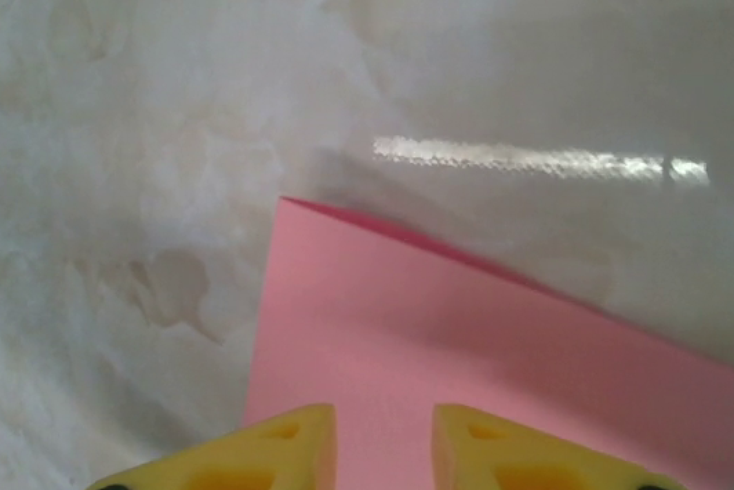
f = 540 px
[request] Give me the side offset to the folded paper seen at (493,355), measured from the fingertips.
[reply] Right: 0.021 meters.
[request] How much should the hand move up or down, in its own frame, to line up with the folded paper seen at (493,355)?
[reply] Up: 0.003 meters.
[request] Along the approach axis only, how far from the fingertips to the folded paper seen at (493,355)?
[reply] ~0.016 meters.
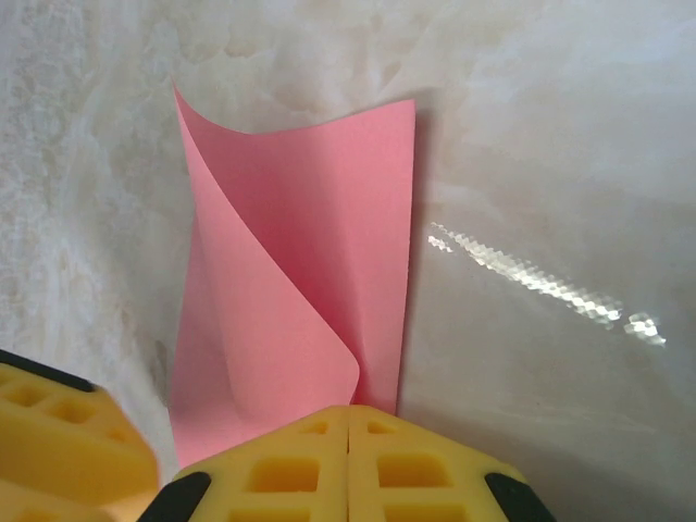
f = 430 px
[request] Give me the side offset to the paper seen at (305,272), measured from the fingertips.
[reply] Left: 0.011 meters.
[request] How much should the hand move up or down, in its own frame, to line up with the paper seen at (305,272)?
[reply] Up: 0.024 meters.
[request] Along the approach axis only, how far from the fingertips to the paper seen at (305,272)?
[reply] ~0.027 meters.
